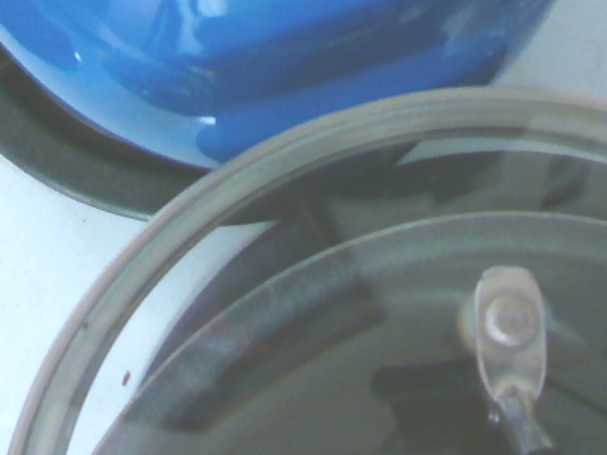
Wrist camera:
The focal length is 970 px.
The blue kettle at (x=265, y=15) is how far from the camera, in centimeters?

Approx. 18.7cm

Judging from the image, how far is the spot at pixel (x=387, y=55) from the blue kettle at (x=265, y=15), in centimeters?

Approx. 2.9cm

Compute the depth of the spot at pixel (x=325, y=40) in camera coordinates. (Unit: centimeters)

Approx. 19.4cm

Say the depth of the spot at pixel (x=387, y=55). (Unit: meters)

Approx. 0.201m

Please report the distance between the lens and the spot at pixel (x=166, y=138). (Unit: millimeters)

Approx. 220mm

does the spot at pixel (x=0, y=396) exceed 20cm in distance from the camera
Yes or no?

Yes

